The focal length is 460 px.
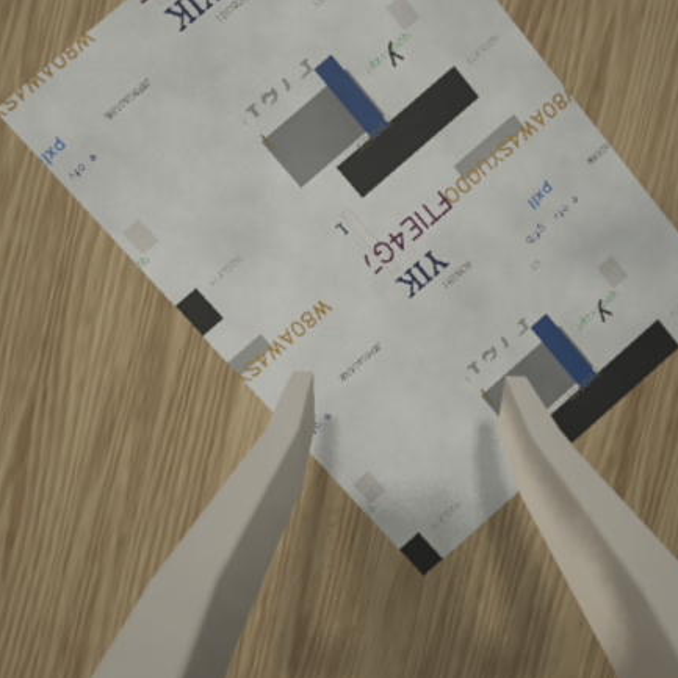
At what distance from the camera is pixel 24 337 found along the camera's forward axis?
8.86 inches

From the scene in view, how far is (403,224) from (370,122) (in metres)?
0.05

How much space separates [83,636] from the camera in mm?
244

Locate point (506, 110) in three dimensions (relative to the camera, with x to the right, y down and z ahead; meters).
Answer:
(0.081, -0.110, 0.207)

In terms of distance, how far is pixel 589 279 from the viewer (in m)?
0.22

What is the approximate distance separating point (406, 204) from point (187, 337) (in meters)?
0.12

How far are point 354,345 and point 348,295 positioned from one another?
24 mm

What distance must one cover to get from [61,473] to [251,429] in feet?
0.29

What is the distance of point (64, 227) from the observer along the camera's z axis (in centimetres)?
21.8

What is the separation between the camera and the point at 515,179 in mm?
211

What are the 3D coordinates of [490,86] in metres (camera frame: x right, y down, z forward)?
(0.073, -0.121, 0.205)

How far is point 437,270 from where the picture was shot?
218 millimetres

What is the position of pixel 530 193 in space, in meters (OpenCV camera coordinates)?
(0.094, -0.071, 0.212)

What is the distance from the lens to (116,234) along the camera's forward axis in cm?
21.8

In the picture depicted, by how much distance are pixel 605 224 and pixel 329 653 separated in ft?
0.83

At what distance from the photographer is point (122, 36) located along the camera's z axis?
0.674ft

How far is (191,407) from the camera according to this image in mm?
229
